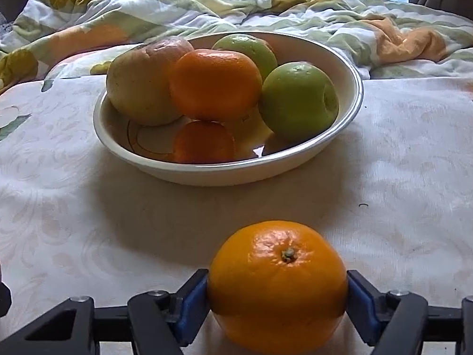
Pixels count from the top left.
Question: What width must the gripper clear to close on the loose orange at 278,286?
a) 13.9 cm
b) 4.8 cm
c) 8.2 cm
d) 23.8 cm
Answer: b

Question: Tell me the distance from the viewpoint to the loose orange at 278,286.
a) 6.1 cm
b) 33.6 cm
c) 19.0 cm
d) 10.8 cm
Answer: d

